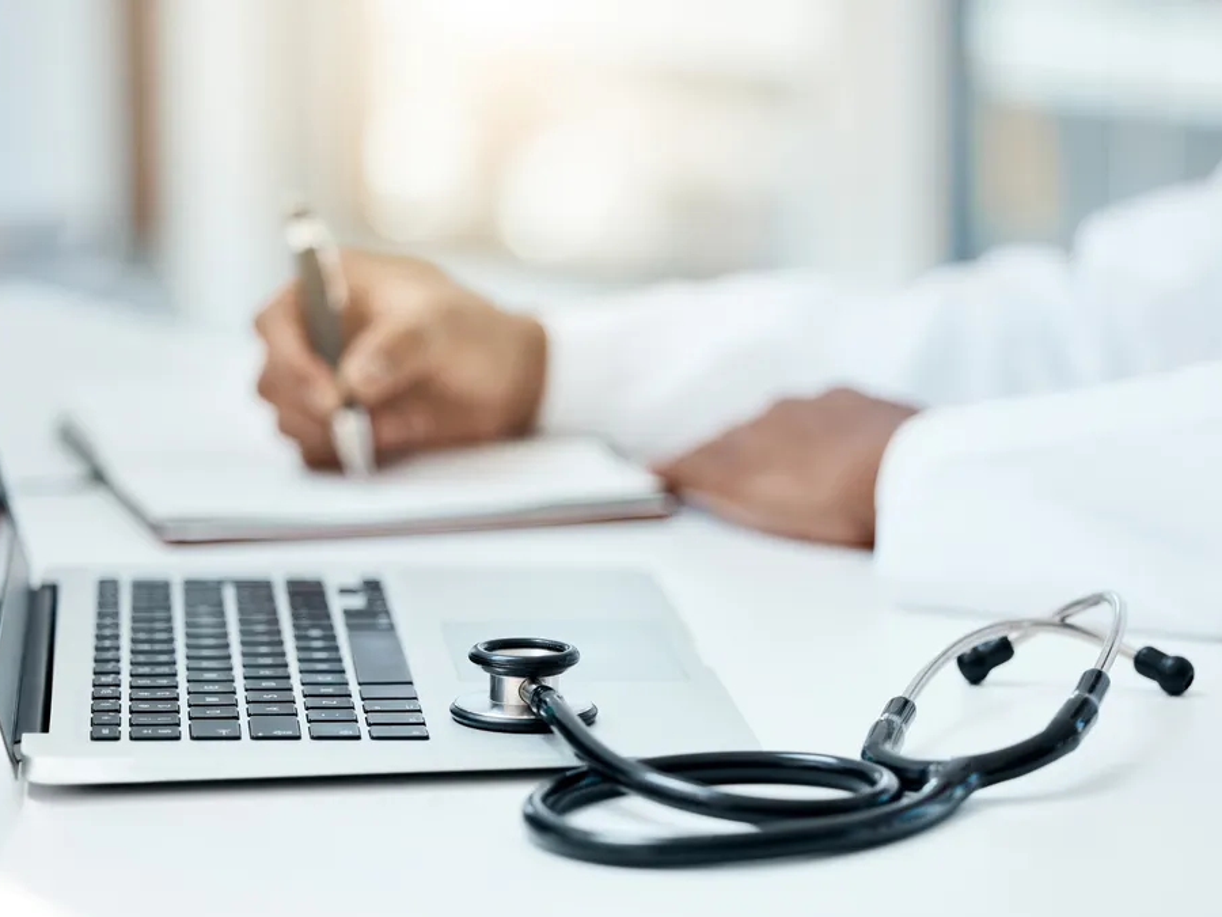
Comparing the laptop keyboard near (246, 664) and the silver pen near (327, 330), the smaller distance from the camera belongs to the laptop keyboard.
